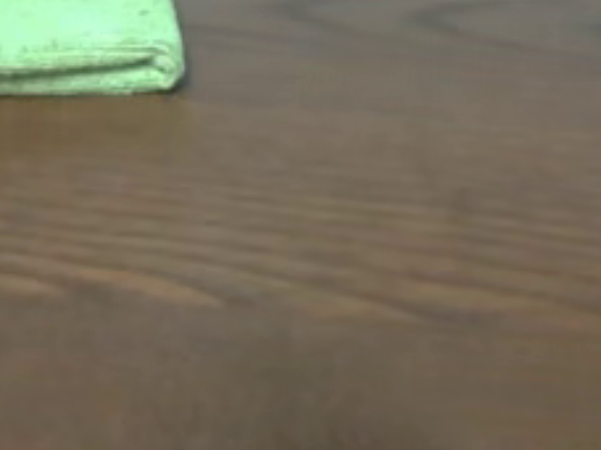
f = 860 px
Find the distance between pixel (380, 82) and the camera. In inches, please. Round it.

approx. 18 in

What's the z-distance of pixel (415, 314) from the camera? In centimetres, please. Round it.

approx. 33 cm

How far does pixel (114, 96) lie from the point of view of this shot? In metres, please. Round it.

approx. 0.43 m

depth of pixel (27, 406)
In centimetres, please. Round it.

approx. 28 cm

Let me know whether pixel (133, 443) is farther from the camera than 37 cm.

no

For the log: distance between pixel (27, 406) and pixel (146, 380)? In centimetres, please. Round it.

approx. 4 cm

